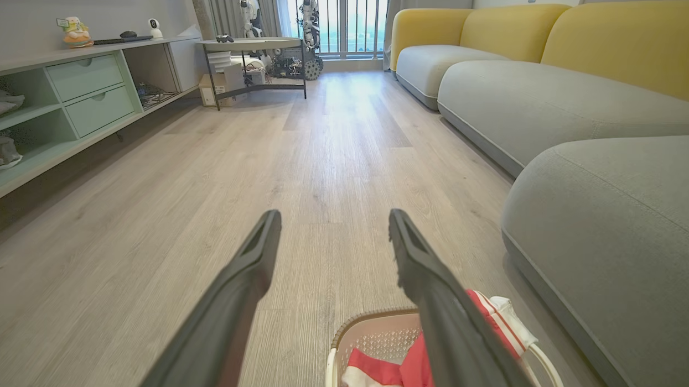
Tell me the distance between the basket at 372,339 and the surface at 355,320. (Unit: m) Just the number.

0.051

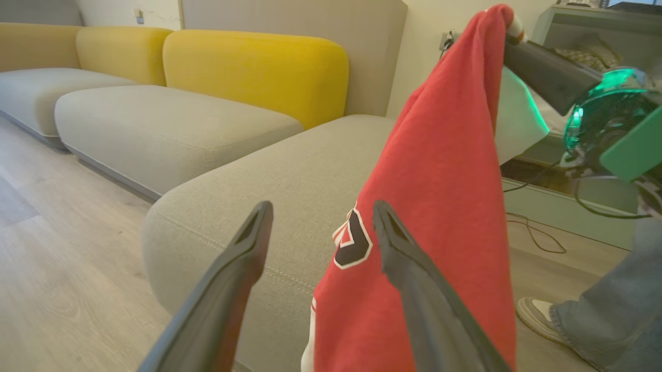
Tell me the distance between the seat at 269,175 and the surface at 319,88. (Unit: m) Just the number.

0.722

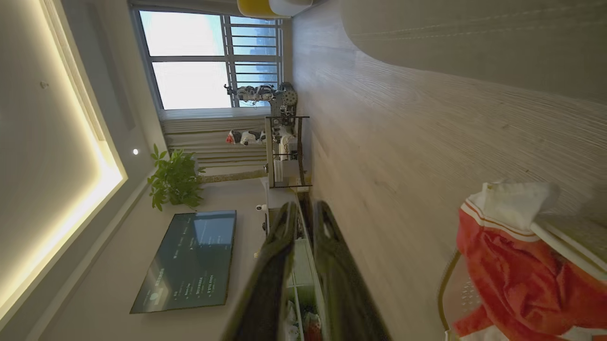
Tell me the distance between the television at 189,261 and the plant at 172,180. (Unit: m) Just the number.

1.370

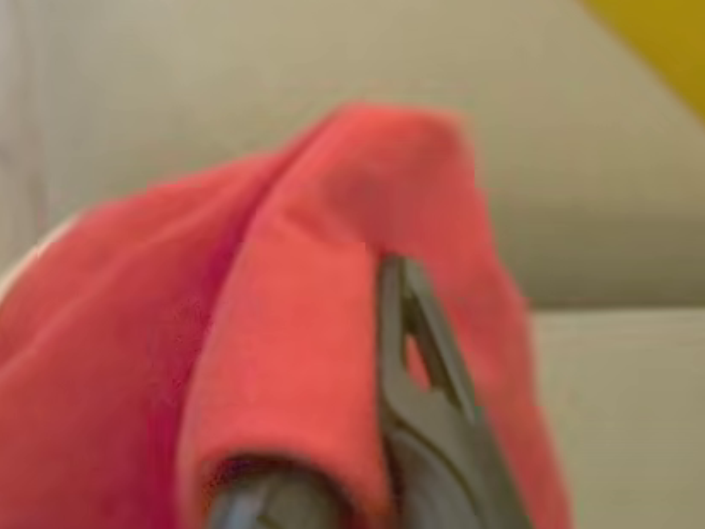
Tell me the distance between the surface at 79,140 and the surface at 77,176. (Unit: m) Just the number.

0.032

